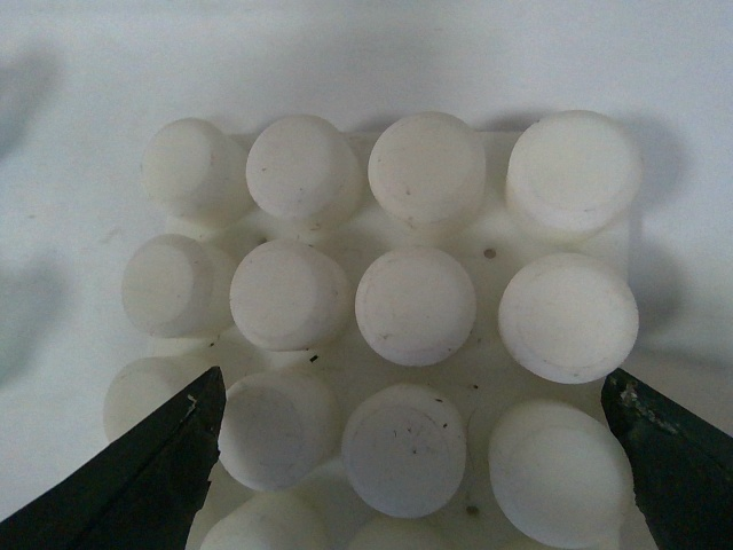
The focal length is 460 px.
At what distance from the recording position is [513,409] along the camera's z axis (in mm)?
95

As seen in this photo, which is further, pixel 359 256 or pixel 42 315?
pixel 42 315

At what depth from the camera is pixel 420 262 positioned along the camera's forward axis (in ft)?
0.309

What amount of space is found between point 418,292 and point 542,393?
38 millimetres

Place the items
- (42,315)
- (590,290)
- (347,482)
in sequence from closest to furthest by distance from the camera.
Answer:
(590,290), (347,482), (42,315)

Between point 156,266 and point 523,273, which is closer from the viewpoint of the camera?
point 523,273

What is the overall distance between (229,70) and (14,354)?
0.388ft

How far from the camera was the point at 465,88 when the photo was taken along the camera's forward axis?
0.427 ft

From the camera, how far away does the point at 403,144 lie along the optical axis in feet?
0.329

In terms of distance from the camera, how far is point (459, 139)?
0.098 meters

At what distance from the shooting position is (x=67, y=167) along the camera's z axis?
6.19 inches

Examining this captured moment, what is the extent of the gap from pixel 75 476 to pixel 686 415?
10.3 centimetres

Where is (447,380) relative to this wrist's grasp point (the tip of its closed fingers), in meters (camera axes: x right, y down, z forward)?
(0.011, 0.001, 0.008)

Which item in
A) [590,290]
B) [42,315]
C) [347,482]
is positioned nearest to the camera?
[590,290]

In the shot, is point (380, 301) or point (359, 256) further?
point (359, 256)

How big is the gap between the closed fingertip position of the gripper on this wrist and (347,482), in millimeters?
30

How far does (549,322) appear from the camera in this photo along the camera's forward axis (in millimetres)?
86

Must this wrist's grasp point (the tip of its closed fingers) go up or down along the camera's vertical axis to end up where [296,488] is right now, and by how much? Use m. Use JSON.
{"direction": "down", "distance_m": 0.028}

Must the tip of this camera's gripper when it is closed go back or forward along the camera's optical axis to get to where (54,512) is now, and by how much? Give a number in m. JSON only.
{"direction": "back", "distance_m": 0.040}

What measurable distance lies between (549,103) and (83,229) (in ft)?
0.497

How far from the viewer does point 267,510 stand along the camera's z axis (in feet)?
0.326

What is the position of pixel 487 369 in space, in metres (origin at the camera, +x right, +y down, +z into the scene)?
(0.028, 0.021, 0.106)

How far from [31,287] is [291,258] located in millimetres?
108

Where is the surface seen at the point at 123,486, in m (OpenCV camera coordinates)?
(-0.035, 0.030, 0.065)

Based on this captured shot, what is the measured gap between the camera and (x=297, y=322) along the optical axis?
0.333 feet

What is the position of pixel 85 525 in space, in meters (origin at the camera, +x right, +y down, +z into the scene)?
(-0.037, 0.032, 0.059)

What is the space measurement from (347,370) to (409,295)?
0.031 m
